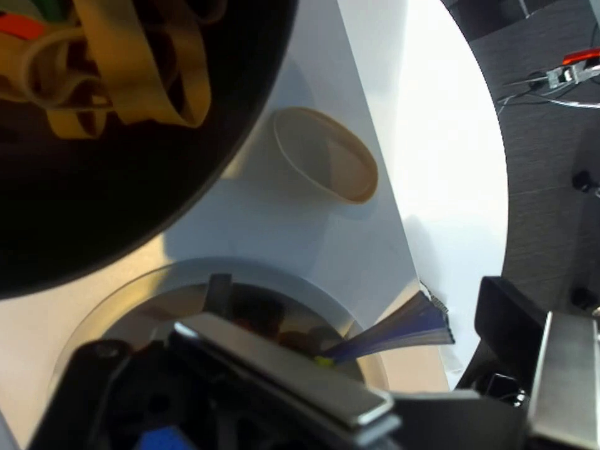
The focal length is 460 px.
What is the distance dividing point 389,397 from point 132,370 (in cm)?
5.2

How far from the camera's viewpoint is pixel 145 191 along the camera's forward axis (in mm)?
130

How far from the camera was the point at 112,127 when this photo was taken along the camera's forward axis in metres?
0.155

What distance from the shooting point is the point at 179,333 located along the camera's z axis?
10.7cm

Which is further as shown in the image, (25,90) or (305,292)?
(305,292)

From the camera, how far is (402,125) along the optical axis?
2.153 ft

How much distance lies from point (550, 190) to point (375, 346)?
5.034 ft

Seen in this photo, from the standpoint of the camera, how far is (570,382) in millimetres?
92

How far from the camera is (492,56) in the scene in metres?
1.415

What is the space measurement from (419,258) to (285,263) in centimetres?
51.7

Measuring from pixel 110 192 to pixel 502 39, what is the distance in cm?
152.9

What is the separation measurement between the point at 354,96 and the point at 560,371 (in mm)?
137

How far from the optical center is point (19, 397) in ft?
0.670

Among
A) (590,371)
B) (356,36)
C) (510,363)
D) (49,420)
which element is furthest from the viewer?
(356,36)

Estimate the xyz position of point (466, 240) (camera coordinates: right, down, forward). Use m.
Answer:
(0.248, 0.024, 0.703)

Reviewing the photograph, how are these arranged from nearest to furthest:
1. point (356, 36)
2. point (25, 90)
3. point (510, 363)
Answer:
point (25, 90) < point (510, 363) < point (356, 36)

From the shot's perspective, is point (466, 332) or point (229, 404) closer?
point (229, 404)

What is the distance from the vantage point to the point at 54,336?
0.668 feet

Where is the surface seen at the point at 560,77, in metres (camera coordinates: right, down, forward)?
(0.326, -0.186, 0.600)

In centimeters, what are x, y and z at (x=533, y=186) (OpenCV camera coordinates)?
(74.2, -12.3, 151.8)

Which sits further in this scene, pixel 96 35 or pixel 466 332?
pixel 466 332

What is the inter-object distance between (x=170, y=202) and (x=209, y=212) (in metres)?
0.089

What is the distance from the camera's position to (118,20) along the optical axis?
4.92 inches
